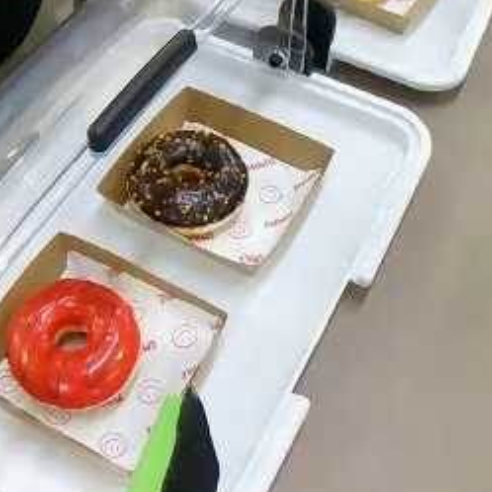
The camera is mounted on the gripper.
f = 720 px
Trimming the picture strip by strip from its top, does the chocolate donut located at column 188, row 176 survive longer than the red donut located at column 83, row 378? No
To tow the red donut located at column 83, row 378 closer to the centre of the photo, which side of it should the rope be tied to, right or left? Right
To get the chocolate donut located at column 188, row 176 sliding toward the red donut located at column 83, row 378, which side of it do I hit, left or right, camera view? Right
